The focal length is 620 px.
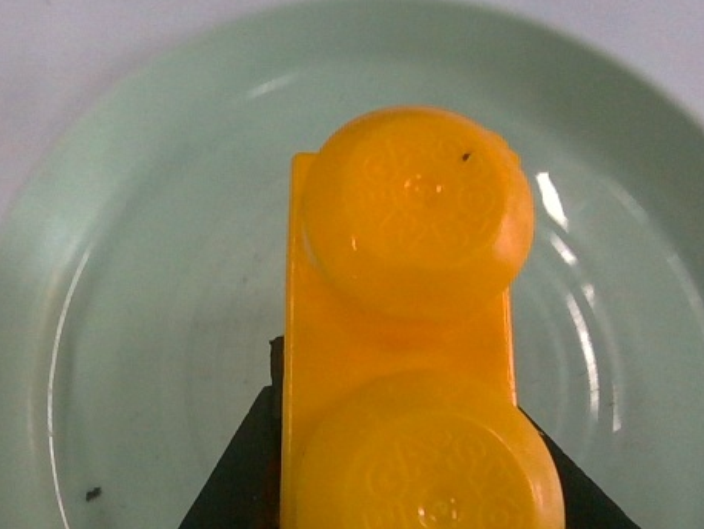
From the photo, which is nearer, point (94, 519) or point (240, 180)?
point (94, 519)

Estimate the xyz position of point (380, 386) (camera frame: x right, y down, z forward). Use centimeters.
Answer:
(0.3, 1.3, 6.8)

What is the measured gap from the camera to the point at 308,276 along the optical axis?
0.253 ft

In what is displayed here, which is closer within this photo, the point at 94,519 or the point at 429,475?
the point at 429,475

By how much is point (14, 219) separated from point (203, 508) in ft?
0.304

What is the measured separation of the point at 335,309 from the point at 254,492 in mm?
23

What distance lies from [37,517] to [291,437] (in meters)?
0.082

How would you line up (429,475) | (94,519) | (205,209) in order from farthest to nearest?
(205,209) > (94,519) > (429,475)

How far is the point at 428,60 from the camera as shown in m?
0.165

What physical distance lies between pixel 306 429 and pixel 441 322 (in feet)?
0.066

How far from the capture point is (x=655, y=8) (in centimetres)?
19.3

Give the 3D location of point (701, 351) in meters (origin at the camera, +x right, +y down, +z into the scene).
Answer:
(0.081, 0.020, 0.148)

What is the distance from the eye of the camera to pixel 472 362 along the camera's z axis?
0.076m

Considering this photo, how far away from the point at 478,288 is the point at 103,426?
9.8 cm

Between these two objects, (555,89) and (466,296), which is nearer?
(466,296)

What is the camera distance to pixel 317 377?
74 millimetres

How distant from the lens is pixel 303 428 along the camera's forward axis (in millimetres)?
72

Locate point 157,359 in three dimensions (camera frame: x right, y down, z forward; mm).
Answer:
(-44, 21, 138)

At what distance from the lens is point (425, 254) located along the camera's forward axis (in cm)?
6.6

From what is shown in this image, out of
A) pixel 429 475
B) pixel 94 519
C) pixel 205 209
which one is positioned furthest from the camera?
pixel 205 209

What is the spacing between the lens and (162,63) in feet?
0.487

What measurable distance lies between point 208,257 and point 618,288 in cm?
9.9

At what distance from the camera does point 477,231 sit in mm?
68
